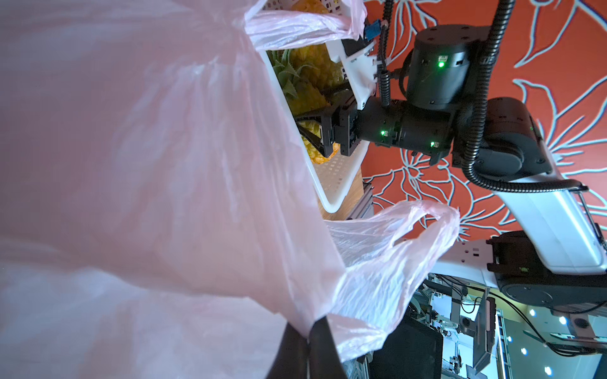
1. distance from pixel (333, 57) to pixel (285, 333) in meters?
0.247m
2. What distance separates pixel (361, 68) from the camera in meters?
0.242m
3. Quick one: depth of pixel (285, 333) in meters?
0.072m
